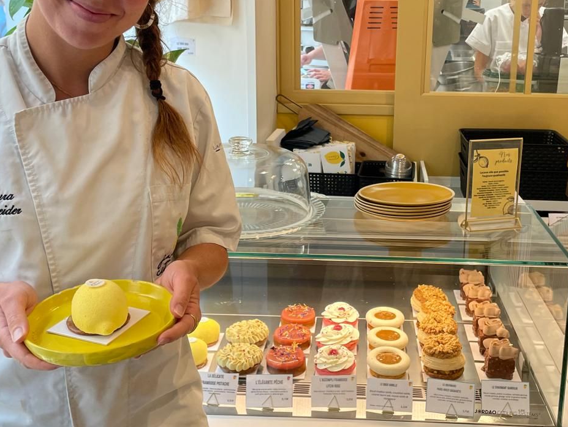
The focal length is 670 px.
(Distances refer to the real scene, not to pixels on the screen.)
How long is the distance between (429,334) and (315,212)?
0.45m

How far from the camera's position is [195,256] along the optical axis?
120 cm

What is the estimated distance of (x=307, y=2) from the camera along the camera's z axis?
12.5 ft

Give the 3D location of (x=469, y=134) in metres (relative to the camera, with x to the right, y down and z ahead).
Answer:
(1.01, -0.43, 3.59)

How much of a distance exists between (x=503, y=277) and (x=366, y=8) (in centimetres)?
231

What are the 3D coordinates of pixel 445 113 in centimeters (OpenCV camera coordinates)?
(91, -57, 373)

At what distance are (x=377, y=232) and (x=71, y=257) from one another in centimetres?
86

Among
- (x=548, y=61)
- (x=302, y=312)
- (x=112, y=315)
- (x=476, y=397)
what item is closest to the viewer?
(x=112, y=315)

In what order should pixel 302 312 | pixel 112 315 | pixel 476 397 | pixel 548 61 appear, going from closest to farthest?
pixel 112 315 < pixel 476 397 < pixel 302 312 < pixel 548 61

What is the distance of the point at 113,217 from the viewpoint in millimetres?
1087

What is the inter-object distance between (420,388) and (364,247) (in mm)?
392

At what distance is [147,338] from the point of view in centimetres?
99

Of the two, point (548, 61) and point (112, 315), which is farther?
point (548, 61)

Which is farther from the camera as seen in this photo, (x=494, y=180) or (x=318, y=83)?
(x=318, y=83)

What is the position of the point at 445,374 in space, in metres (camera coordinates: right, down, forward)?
(0.41, 0.41, 1.72)

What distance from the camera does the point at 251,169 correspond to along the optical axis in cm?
230

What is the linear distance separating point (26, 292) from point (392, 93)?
3080 mm

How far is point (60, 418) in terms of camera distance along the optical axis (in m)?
1.11

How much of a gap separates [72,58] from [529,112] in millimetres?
3101

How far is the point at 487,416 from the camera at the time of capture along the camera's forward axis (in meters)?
1.57

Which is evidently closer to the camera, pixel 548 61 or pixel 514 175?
pixel 514 175

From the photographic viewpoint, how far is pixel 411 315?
1951mm

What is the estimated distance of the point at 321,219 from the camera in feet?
6.00
